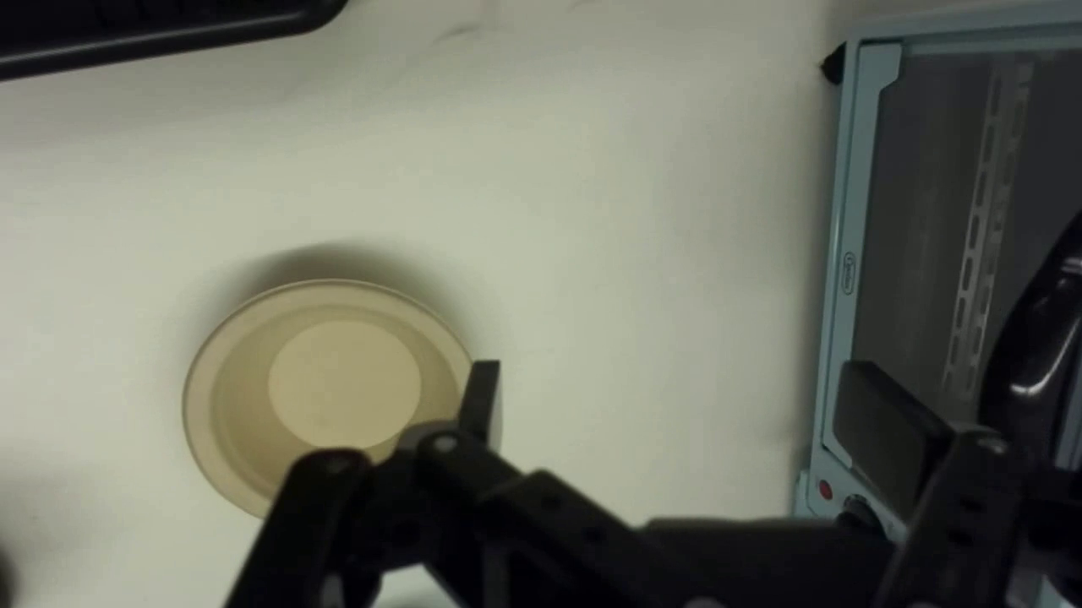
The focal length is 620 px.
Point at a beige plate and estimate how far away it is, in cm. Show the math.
Location: (332, 366)
Edge pixels: (188, 439), (439, 321)
Apparent size = sqrt((439 - 188)**2 + (439 - 321)**2) = 277 px
True size ~ 15.2 cm
Distance from the camera = focal length * true size / apparent size = 620 * 15.2 / 277 = 34.0 cm
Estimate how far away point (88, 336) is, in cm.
33.8
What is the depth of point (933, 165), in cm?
35.0
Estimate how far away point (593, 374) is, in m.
0.410
